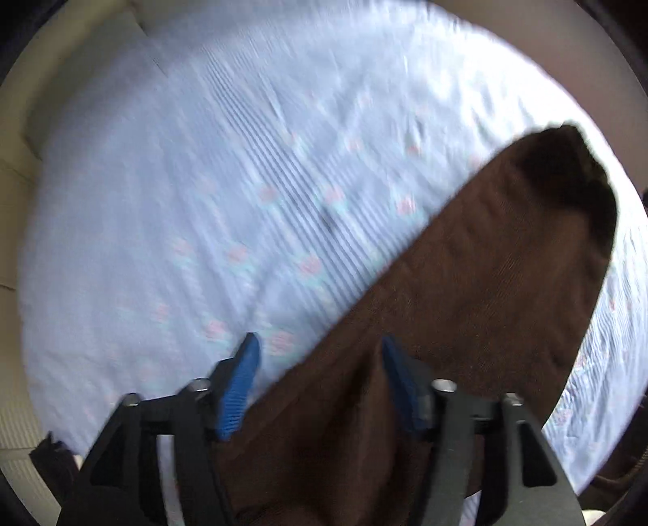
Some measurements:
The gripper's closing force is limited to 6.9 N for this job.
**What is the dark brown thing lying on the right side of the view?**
It is a piece of soft brown cloth, possibly a garment.

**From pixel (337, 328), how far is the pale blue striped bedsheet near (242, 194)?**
6.5 inches

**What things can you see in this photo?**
I can see a dark cloth, a pale patterned sheet, two black gripper fingers with blue pads, and a cream-coloured surface at the left edge.

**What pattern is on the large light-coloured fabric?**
It has thin stripes with small pink flowers scattered over it.

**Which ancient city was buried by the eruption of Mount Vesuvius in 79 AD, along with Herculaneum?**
The Roman city of Pompeii was buried by that eruption.

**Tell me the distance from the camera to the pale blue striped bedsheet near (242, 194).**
9.5 inches

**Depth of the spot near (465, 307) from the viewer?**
7.0 inches

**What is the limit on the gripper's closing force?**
The closing force is limited to 6.9 N.

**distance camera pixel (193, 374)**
8.2 inches

